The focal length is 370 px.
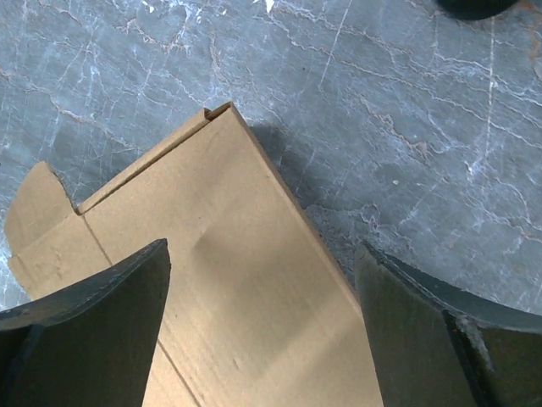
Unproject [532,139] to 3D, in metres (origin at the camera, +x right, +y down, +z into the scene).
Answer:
(0.133, -0.033, 0.188)

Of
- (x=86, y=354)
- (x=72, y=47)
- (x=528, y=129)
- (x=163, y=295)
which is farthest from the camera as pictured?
(x=72, y=47)

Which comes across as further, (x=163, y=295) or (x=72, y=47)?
(x=72, y=47)

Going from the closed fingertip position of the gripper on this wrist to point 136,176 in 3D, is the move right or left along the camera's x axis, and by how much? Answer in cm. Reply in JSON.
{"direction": "left", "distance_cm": 5.9}

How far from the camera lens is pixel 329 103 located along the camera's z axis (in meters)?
0.204

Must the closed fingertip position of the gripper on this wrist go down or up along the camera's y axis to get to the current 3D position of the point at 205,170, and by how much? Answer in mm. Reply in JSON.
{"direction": "up", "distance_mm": 33}

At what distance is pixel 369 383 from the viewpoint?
0.161m

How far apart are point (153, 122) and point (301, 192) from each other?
10.1cm

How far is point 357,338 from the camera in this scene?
161 mm

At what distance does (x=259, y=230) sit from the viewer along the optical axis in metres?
0.165

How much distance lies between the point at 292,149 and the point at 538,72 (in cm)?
12.9

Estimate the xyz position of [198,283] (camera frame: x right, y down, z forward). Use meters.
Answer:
(-0.034, 0.037, 0.169)

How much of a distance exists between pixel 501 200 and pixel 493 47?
0.258ft

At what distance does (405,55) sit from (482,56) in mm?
38

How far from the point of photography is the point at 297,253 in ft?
0.534

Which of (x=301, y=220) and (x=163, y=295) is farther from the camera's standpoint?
(x=301, y=220)

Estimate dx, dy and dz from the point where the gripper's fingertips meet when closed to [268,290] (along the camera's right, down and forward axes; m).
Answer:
(0.003, 0.022, 0.016)

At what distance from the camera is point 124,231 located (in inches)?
6.83

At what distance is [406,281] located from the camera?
0.098 m

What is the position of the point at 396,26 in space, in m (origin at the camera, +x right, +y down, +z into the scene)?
(0.067, -0.094, 0.195)

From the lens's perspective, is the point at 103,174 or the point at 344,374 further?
the point at 103,174

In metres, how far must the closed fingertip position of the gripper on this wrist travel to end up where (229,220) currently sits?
0.024

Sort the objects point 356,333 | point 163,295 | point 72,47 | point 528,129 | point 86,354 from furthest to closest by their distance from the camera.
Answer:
point 72,47 → point 528,129 → point 356,333 → point 163,295 → point 86,354

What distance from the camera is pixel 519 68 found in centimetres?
18.6

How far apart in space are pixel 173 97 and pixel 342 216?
0.405ft

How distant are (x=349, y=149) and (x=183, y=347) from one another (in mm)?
134

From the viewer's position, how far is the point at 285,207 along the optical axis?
0.534 feet
